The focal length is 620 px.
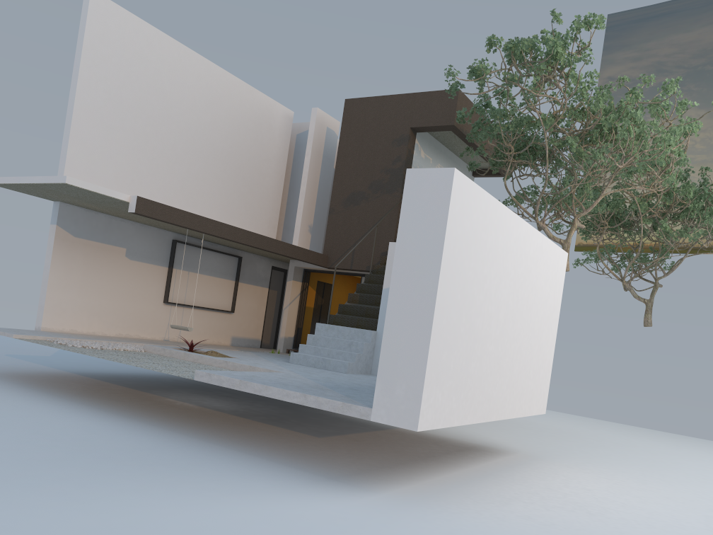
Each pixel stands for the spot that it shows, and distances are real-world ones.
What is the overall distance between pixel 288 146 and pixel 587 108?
7455 mm

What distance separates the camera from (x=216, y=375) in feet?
22.2

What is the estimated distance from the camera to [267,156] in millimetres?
14910

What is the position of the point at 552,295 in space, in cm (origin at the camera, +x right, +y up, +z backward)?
(273, -39, -866)

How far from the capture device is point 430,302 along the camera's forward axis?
554 centimetres

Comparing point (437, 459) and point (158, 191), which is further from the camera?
point (158, 191)

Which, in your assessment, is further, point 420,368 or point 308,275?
point 308,275

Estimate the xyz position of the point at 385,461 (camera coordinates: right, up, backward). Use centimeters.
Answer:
(33, -223, -701)

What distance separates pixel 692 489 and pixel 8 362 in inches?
439

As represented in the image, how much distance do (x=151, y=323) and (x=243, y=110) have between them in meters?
5.17

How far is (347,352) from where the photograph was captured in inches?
394

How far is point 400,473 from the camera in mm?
6494

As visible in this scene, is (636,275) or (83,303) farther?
(636,275)

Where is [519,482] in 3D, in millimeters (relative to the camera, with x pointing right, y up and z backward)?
(1861, -2442, -6920)

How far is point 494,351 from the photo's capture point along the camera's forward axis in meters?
6.87

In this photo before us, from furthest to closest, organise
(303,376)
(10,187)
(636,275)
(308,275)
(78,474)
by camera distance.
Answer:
(636,275) > (308,275) > (10,187) > (303,376) > (78,474)

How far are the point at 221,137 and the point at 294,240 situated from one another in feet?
9.25

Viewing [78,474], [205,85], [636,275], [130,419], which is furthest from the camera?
[636,275]

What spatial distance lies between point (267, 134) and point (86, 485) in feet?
37.1

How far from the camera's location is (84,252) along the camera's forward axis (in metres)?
11.0

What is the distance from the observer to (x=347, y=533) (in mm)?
4303

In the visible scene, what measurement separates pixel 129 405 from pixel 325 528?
4.97 metres

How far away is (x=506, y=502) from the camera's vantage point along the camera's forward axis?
5.87 meters
